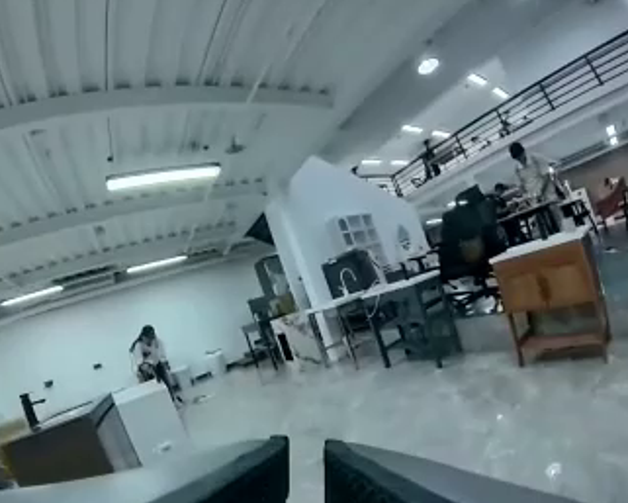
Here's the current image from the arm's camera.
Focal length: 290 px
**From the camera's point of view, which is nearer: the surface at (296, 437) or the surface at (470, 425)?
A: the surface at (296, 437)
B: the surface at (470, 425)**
B: the surface at (470, 425)

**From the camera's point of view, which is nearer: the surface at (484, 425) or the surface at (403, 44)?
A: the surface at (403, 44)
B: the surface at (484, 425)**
B: the surface at (484, 425)

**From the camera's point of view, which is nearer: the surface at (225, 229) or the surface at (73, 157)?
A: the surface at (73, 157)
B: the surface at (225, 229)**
A: the surface at (73, 157)

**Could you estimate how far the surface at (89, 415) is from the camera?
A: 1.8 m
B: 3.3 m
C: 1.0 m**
C: 1.0 m

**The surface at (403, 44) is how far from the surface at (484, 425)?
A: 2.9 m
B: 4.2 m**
A: 2.9 m

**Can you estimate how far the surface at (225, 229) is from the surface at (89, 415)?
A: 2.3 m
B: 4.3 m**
B: 4.3 m

